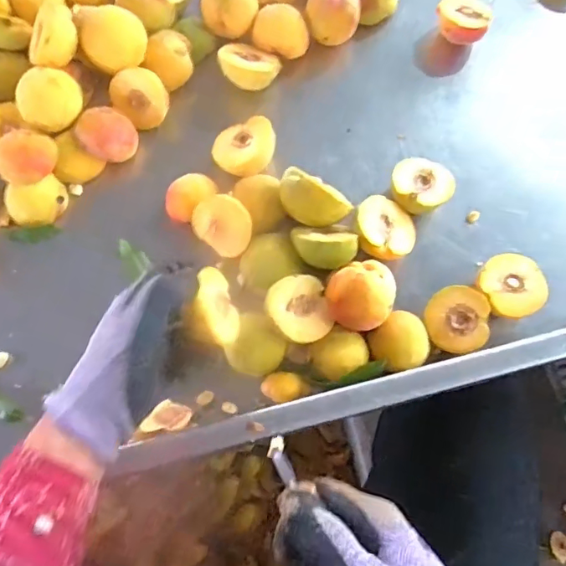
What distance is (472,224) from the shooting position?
0.505 m

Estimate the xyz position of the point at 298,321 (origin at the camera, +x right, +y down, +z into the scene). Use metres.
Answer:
(0.013, 0.032, 0.419)

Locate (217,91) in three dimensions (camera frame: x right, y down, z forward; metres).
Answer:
(-0.072, -0.209, 0.552)

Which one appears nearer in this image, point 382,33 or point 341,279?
point 341,279

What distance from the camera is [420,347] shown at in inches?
16.94

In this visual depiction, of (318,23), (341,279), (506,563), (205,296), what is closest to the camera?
(205,296)

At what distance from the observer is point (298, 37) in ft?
1.775

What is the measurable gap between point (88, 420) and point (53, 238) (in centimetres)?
24.6

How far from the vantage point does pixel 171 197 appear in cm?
48.2

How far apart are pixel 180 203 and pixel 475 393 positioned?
1.919 feet

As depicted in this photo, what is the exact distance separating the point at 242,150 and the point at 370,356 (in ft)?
0.748

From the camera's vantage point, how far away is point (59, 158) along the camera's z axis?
0.491 m

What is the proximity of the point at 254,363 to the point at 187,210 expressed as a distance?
156 millimetres

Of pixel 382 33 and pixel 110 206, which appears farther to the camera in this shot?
pixel 382 33

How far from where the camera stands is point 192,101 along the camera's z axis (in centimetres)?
55.1

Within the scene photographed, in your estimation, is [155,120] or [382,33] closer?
[155,120]

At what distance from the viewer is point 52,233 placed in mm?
493

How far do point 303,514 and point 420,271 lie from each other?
287 mm

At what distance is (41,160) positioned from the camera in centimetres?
47.1

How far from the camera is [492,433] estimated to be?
2.579ft

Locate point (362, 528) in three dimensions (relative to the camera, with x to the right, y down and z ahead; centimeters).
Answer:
(4.4, 13.7, 28.0)

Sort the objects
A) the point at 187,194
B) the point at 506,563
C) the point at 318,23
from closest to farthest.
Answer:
the point at 187,194
the point at 318,23
the point at 506,563

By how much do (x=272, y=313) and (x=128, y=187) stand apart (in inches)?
8.40
